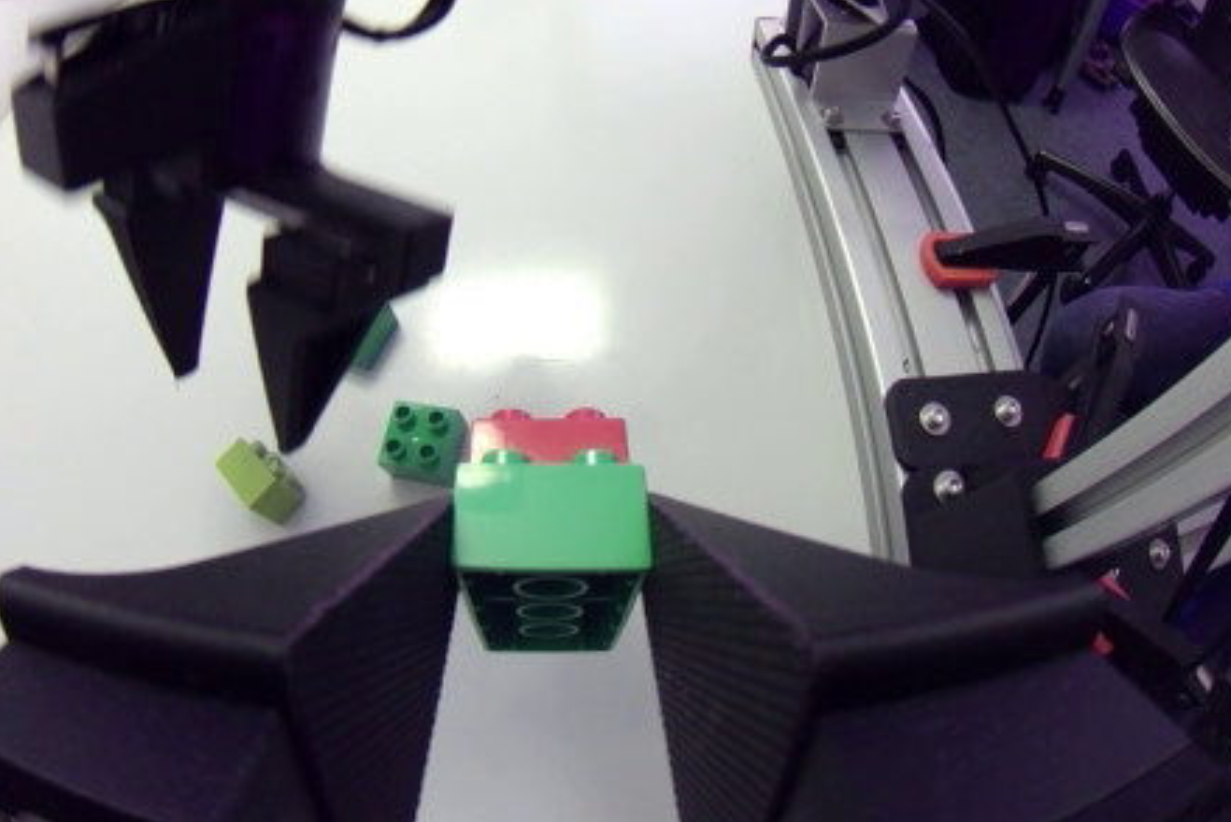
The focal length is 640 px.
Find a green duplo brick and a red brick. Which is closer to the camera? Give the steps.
Green duplo brick: pixel (553, 514), depth ≈ 10.4 cm
Red brick: pixel (553, 433), depth ≈ 13.2 cm
Depths: 10.4 < 13.2
Closer to the camera: green duplo brick
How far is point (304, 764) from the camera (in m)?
0.040
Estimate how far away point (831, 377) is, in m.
0.286
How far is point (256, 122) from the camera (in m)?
0.159
